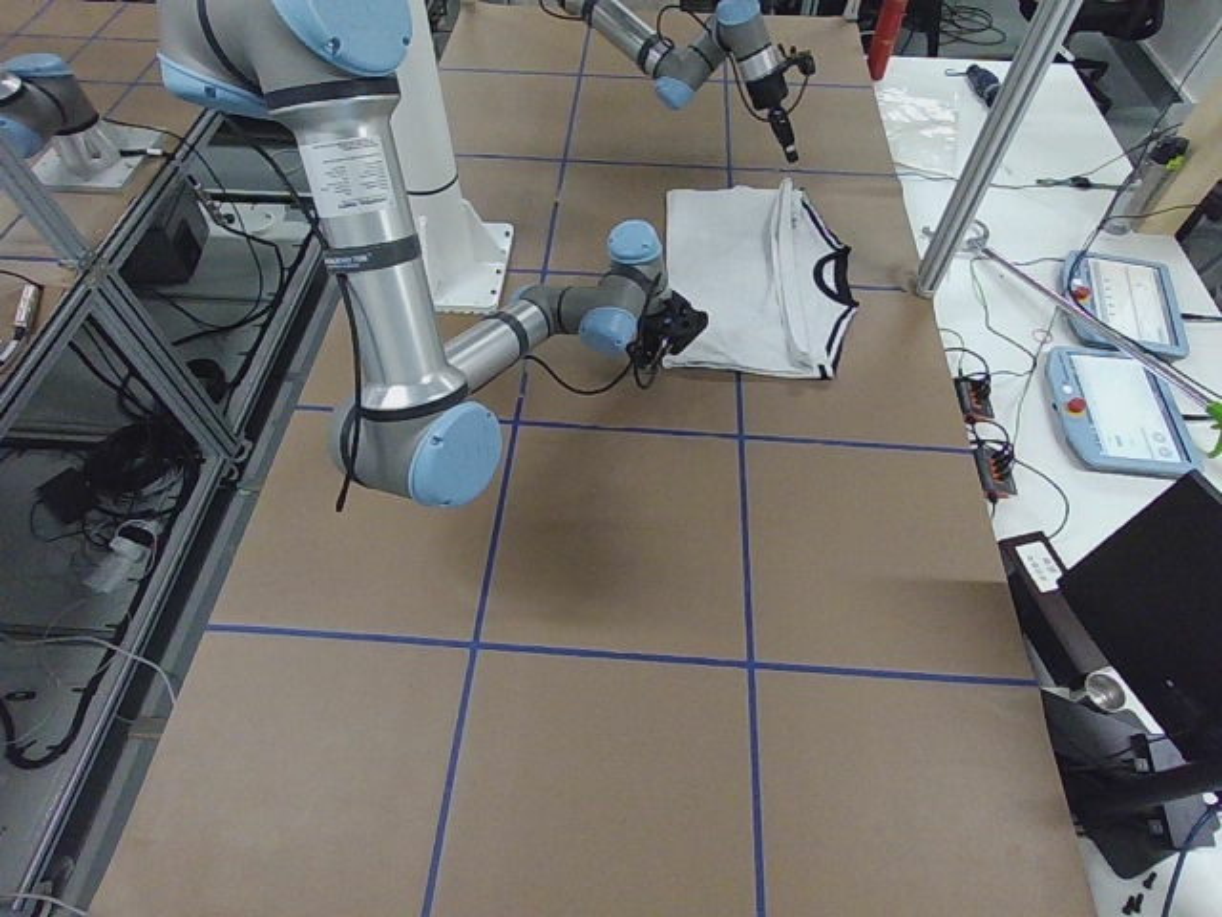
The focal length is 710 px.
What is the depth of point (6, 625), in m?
1.80
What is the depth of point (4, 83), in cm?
146.3
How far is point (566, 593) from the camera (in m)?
1.07
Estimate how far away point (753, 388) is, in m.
1.31
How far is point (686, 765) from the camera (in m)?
0.93
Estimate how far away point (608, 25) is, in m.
1.50
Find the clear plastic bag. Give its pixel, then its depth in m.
(928, 130), 1.969 m
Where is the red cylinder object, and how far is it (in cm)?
(886, 31), 201.6 cm
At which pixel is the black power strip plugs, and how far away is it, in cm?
(995, 465), 128.9 cm
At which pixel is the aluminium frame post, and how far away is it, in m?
(1049, 33), 1.012 m
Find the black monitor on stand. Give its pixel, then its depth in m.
(1135, 742), 0.993 m
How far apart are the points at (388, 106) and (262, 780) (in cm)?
83.6
